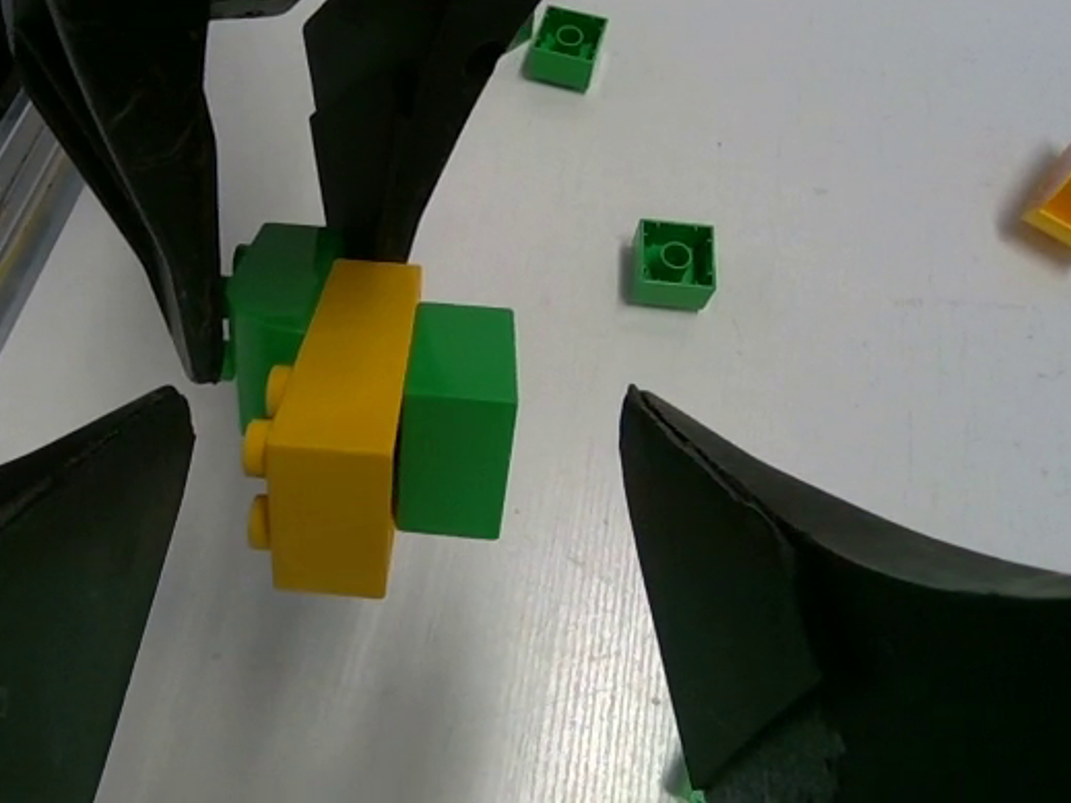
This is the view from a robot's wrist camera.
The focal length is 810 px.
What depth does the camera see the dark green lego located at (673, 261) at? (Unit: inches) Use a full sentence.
The depth of the dark green lego located at (673, 261) is 13.9 inches.
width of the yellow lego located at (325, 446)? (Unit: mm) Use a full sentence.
The width of the yellow lego located at (325, 446) is 20 millimetres.
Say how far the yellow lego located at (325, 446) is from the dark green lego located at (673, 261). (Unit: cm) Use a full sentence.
The yellow lego located at (325, 446) and the dark green lego located at (673, 261) sit about 26.5 centimetres from each other.
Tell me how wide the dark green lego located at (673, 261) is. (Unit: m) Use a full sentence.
Measured across, the dark green lego located at (673, 261) comes to 0.035 metres.
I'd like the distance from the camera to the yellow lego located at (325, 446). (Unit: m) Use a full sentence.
Along the camera's viewing axis, the yellow lego located at (325, 446) is 0.120 metres out.
